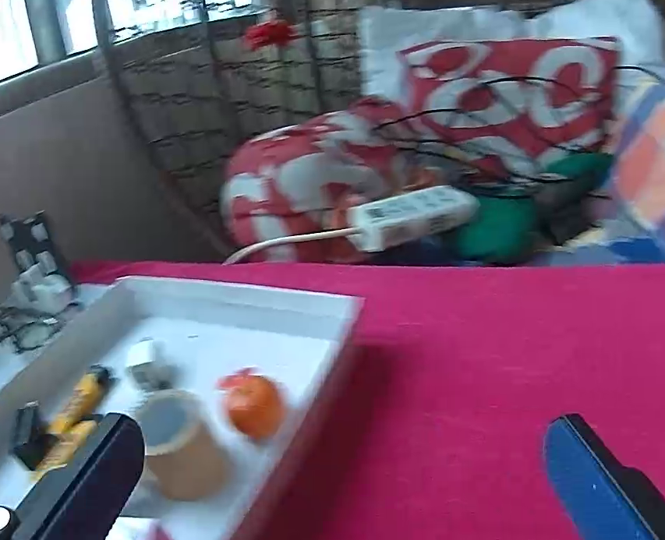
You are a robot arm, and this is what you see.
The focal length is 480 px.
### camera to the spot at pixel <538, 146> distance pls
(Unit: inches)
26.9

### farther from camera: the spot at pixel <611, 176> or the spot at pixel <231, 466>?
spot at pixel <611, 176>

### Which is at a greater distance from the camera, the spot at pixel <34, 348> or the spot at pixel <94, 390>?
spot at pixel <34, 348>

### In terms of distance from the camera, does the spot at pixel <454, 298> exceed the spot at pixel <347, 112>? True or false?
False

### distance the spot at pixel <94, 390> and the spot at pixel <231, 466>
(Unit: inches)
5.9

### Distance of the spot at pixel <347, 112> relative to the spot at pixel <34, 348>? (Unit: inches)
20.7

